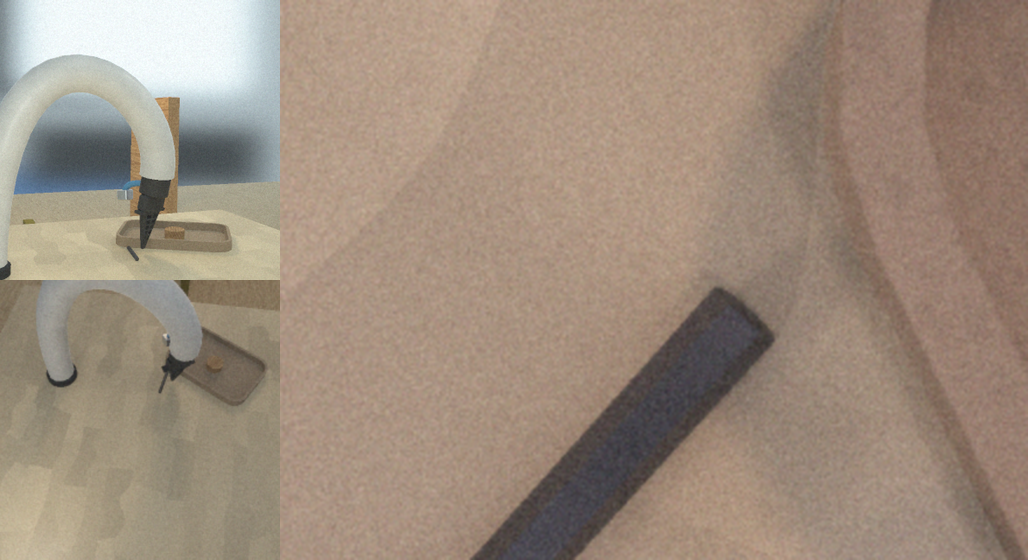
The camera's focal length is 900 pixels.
Give an estimate of the distance between point (562, 218) and point (895, 496).
A: 5.3 cm
B: 2.5 cm
C: 0.5 cm
D: 1.2 cm
-> A: 5.3 cm
What's the depth to point (670, 71)?
A: 3.2 cm
B: 10.8 cm
C: 7.2 cm
D: 4.8 cm
-> B: 10.8 cm
I'd like the distance from the camera to point (419, 129).
A: 38.6 cm
B: 20.8 cm
C: 71.7 cm
D: 11.2 cm
-> D: 11.2 cm
From the camera's point of view, is point (672, 416) more than 7 cm away?
A: Yes
B: No
-> A: Yes
